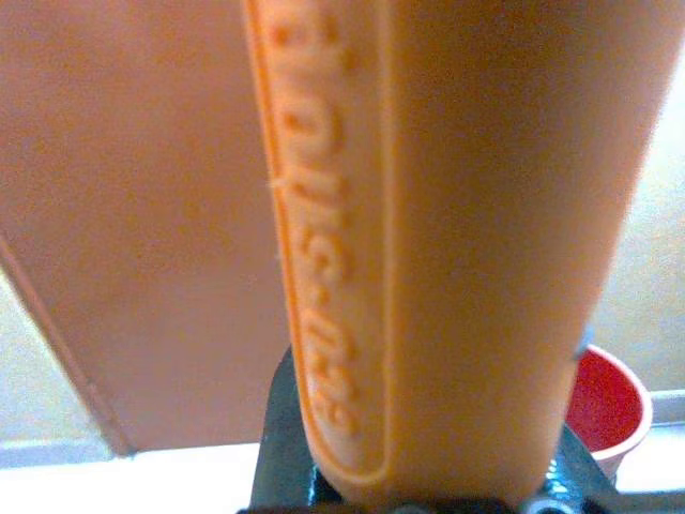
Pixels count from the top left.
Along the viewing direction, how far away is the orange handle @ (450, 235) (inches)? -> 2.0 in
